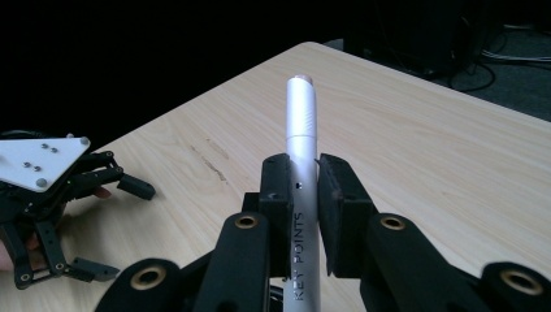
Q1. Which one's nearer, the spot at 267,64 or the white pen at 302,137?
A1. It's the white pen at 302,137.

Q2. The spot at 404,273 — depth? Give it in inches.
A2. The depth is 2.1 inches.

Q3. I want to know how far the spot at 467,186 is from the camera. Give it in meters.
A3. I'd say 0.298 meters.

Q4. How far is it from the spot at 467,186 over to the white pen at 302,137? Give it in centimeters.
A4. The distance is about 27.4 centimeters.

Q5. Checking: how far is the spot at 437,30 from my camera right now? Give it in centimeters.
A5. Around 136.8 centimeters.

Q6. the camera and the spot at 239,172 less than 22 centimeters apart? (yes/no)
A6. no

